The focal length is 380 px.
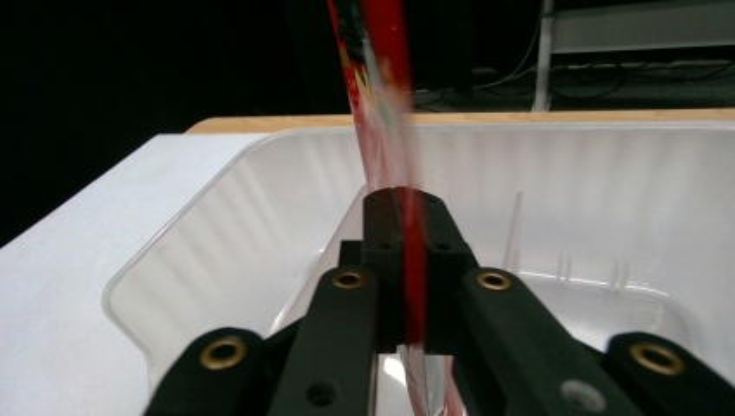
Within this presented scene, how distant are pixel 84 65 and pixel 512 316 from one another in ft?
4.310

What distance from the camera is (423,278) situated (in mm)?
77

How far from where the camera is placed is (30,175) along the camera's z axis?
94.4 centimetres

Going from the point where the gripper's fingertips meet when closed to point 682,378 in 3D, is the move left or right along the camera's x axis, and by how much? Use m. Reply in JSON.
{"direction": "right", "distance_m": 0.035}

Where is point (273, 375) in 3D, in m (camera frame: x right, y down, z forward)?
(-0.015, 0.027, 0.061)

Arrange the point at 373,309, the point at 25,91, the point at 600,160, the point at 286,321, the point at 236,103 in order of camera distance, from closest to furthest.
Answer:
the point at 373,309, the point at 600,160, the point at 286,321, the point at 25,91, the point at 236,103

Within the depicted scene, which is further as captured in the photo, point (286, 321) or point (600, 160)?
point (286, 321)

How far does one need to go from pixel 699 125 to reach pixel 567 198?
2.15 inches

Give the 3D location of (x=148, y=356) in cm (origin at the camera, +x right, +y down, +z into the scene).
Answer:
(-9.1, 6.2, 15.6)

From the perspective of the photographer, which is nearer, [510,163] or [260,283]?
[510,163]

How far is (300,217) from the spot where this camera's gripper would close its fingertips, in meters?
0.136

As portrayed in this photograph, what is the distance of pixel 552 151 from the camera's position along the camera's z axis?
0.167 metres

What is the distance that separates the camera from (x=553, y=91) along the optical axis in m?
1.640

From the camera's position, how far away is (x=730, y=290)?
17.1 cm

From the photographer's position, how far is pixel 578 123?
15.9 centimetres

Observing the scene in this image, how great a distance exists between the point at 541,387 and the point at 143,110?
54.43 inches

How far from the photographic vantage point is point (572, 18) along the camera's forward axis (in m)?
1.285

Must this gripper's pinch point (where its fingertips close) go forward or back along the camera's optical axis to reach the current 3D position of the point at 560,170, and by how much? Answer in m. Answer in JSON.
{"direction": "forward", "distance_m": 0.059}

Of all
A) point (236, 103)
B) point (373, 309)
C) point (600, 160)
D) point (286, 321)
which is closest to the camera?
point (373, 309)

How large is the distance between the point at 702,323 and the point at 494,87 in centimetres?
176.1

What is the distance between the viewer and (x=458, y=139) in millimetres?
178

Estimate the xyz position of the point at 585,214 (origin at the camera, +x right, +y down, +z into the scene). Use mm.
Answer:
(104, 3, 179)

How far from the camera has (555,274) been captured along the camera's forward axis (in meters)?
0.203

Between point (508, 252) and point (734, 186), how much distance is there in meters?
0.094

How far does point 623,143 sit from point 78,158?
1263 mm

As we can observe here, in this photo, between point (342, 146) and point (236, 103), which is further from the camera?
point (236, 103)

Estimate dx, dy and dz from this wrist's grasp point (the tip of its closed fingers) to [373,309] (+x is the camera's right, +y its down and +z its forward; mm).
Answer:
(-8, 11, -49)
